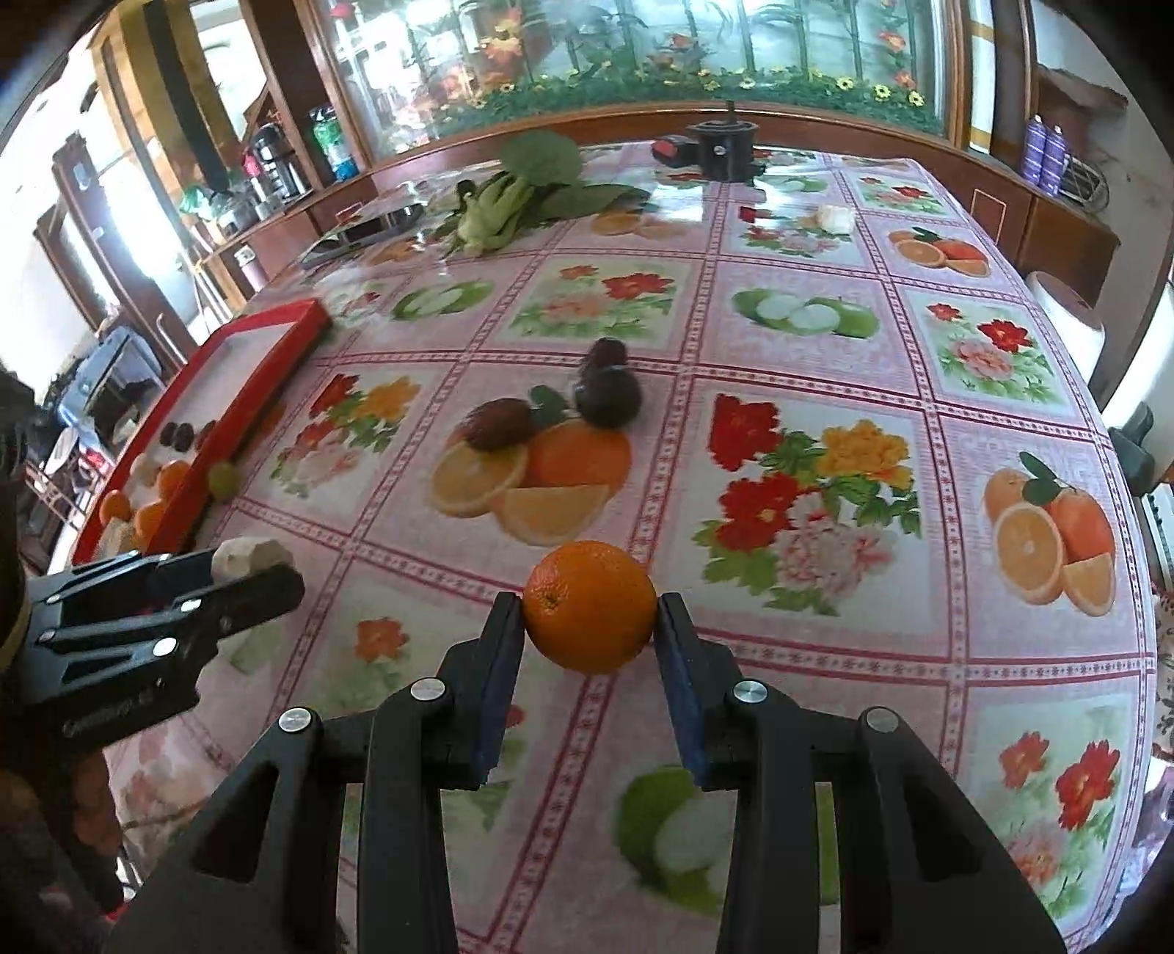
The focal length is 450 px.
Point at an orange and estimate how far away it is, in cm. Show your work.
Pixel: (588, 601)
Edges: (568, 668), (609, 545)
Span in the image = √((609 − 568)² + (668 − 545)²) = 130 px
Actual span ≈ 3.4 cm
Distance = focal length × actual span / span in the image = 450 × 3.4 / 130 = 11.8 cm
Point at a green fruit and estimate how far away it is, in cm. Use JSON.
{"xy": [221, 475], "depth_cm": 21.4}
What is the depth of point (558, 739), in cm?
12.5
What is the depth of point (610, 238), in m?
0.300
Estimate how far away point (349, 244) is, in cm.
42.8
